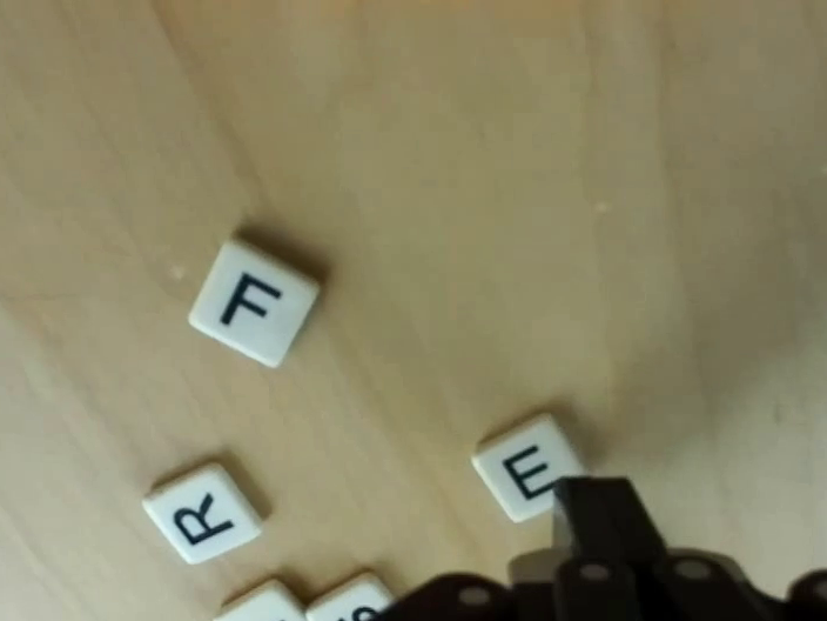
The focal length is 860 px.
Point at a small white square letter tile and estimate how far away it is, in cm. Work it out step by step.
Pixel: (206, 519)
Edges: (178, 478), (226, 551)
Size in the image = sqrt((226 - 178)^2 + (551 - 478)^2) = 87 px
True size: about 1.9 cm
Depth = focal length * true size / size in the image = 860 * 1.9 / 87 = 18.8 cm
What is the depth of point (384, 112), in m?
0.15
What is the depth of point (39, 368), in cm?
17.1
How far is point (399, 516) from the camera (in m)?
0.19
